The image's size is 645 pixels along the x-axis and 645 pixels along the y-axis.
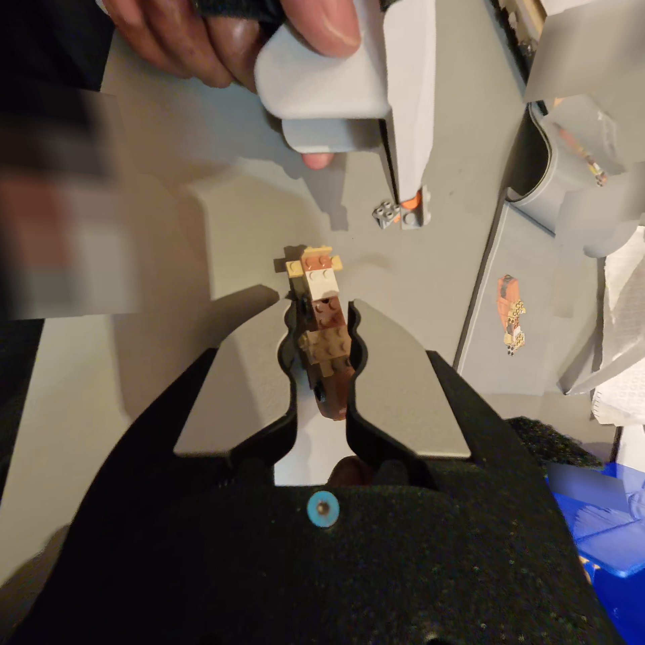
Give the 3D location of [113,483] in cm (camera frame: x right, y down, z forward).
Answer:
(-4.3, 3.4, 5.6)

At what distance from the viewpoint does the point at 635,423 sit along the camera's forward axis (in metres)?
0.311

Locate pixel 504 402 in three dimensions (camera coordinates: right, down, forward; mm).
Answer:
(172, 75, 255)

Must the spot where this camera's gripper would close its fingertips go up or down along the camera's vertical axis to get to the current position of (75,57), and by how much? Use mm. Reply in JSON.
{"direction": "up", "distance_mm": 115}

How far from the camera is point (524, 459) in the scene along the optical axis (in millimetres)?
62

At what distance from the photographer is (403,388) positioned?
7.9 centimetres

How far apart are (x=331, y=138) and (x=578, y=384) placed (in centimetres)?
35.8

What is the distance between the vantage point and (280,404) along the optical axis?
0.074 meters

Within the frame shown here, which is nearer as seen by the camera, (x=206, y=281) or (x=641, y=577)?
(x=206, y=281)

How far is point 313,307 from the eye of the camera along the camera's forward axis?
14.5cm

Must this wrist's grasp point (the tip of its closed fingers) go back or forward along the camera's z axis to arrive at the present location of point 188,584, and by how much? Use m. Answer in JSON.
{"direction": "back", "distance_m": 0.103}

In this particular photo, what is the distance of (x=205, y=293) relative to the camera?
15.5cm

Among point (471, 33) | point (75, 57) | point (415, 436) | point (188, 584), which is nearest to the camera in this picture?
point (188, 584)

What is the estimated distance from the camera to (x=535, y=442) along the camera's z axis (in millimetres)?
243

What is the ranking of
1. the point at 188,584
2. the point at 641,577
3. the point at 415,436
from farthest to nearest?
the point at 641,577 > the point at 415,436 > the point at 188,584

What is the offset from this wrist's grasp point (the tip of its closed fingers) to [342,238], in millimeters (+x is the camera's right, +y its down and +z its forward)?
(14, -47, 39)

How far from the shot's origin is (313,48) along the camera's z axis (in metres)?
0.085

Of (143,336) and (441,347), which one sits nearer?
(143,336)

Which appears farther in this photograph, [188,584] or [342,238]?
[342,238]

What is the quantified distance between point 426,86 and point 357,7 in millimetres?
31

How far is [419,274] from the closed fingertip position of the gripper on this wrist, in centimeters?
10.4

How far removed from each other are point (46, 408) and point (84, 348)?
0.033 meters

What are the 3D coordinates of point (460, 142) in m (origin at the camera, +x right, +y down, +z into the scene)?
(0.110, -0.142, 0.214)

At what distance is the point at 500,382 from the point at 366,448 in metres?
0.235

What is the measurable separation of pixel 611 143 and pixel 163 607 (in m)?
0.449

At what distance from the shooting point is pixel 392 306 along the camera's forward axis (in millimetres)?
203

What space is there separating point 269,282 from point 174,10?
0.114m
